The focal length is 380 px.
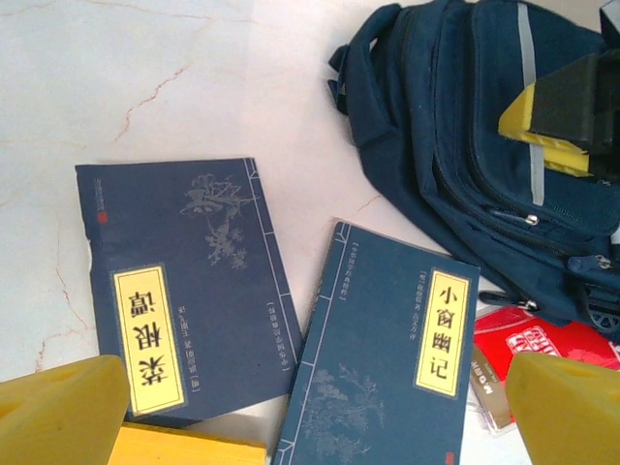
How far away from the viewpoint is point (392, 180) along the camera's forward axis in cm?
32.3

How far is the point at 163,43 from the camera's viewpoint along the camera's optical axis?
350 mm

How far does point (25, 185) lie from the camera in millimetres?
274

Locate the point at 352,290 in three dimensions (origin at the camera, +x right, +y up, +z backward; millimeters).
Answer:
(32, -46, -293)

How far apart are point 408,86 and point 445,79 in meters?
0.041

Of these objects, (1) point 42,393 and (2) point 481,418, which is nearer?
(1) point 42,393

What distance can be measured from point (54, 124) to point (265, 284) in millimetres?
209

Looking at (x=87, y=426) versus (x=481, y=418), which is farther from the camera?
(x=481, y=418)

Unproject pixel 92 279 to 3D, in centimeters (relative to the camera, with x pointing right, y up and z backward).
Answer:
(-14.5, -3.3, -25.0)

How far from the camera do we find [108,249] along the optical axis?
0.847 feet

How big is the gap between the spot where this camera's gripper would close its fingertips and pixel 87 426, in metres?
0.051

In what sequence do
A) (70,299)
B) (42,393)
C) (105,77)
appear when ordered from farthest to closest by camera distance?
(105,77) → (70,299) → (42,393)

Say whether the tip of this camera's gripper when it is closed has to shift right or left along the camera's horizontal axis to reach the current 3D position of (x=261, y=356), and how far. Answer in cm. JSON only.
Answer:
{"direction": "left", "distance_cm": 3.6}

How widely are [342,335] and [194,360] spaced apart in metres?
0.104

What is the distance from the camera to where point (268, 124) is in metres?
0.342

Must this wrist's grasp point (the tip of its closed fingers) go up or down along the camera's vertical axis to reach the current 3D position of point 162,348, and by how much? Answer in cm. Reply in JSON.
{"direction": "down", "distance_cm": 4.3}

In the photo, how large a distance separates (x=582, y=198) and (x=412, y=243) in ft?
0.458

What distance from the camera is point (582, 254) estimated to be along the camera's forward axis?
30.4 centimetres

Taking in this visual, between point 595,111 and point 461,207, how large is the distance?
0.341 feet

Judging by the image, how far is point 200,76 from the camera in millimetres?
344

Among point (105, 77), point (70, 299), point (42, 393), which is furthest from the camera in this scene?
point (105, 77)

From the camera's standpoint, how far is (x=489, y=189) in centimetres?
28.8

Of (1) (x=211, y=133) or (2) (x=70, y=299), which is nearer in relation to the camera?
(2) (x=70, y=299)

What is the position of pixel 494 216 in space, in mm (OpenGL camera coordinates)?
(145, 11, -299)

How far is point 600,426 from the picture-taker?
6.5 centimetres

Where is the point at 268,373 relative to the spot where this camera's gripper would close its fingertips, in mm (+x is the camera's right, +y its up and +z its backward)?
(-30, -63, -167)

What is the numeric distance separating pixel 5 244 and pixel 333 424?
10.04 inches
